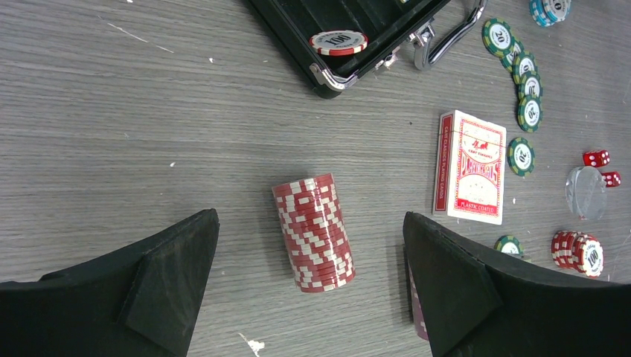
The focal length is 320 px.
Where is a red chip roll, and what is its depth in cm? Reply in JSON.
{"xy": [305, 197], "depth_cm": 18.9}
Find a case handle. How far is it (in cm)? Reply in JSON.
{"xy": [425, 59], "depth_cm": 26.1}
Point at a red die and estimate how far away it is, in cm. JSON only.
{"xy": [597, 159], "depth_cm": 36.6}
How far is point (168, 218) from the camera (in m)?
0.193
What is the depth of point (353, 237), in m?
0.242
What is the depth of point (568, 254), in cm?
32.6
